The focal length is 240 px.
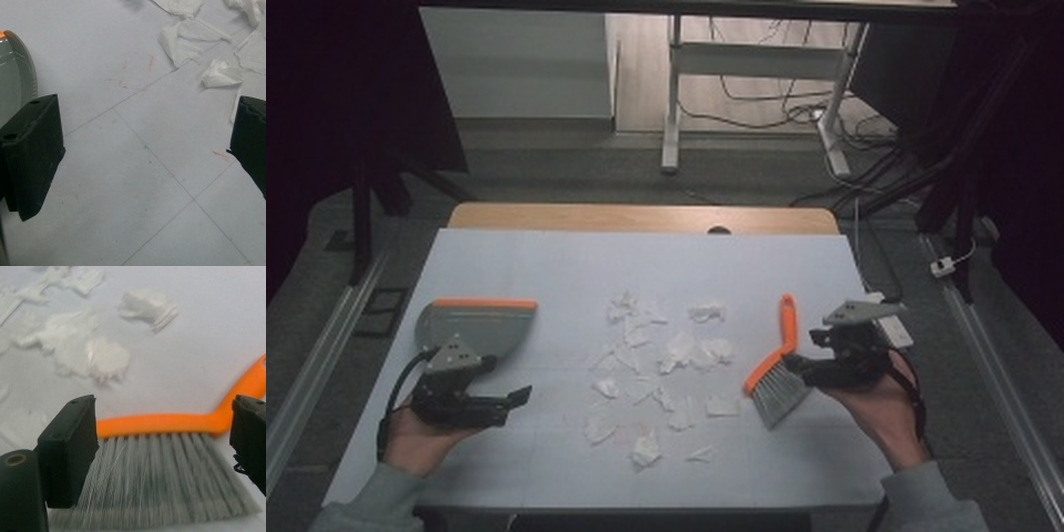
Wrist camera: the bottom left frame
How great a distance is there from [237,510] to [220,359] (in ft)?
0.44

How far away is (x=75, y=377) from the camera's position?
0.23 m

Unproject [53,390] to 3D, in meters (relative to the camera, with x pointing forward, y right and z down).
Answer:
(0.222, -0.072, -0.008)

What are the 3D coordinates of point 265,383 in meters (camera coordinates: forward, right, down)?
(0.201, 0.114, -0.013)

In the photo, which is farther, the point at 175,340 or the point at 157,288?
the point at 157,288

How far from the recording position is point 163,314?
0.26m

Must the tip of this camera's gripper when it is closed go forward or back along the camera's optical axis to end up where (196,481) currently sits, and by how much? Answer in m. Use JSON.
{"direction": "forward", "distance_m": 0.057}

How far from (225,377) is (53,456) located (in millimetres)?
192

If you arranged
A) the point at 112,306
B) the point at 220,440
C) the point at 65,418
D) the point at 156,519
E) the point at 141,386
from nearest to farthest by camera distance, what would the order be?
the point at 65,418
the point at 156,519
the point at 220,440
the point at 141,386
the point at 112,306

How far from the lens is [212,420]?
18.4 cm

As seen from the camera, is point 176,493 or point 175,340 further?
point 175,340

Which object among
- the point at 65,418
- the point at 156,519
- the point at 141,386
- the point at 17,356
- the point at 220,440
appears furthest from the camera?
the point at 17,356

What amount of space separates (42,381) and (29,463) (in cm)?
17.4

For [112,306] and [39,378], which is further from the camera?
[112,306]

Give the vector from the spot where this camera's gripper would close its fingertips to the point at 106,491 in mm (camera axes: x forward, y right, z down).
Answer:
(55, -31, 58)

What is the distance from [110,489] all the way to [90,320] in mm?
175

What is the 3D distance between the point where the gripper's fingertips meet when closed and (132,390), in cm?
10.9

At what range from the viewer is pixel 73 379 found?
227 millimetres

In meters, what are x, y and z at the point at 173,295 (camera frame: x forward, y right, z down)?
(0.275, 0.047, -0.119)

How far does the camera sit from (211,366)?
0.751ft

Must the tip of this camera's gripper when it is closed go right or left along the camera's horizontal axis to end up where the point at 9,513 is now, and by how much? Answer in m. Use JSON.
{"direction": "left", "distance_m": 0.039}

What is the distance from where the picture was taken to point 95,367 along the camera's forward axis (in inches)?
9.02

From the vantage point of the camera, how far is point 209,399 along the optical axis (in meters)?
0.21

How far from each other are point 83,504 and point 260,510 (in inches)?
4.93

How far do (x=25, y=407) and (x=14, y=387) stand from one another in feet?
0.08

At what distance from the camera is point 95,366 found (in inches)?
9.04

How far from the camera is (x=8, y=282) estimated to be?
0.30 metres
